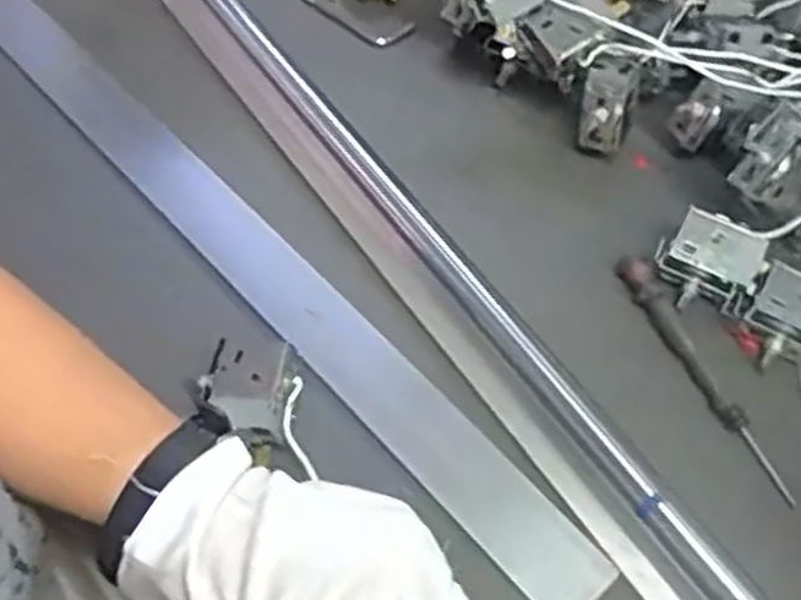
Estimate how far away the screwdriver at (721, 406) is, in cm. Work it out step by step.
Edges: (635, 258), (791, 509)
Actual span across the view ≈ 14.6 cm
Span in pixels = √((791 − 635)² + (509 − 258)²) = 296 px
Focal length ≈ 900 px
Distance from the camera = focal length × actual span ÷ span in pixels = 900 × 14.6 ÷ 296 = 44.4 cm
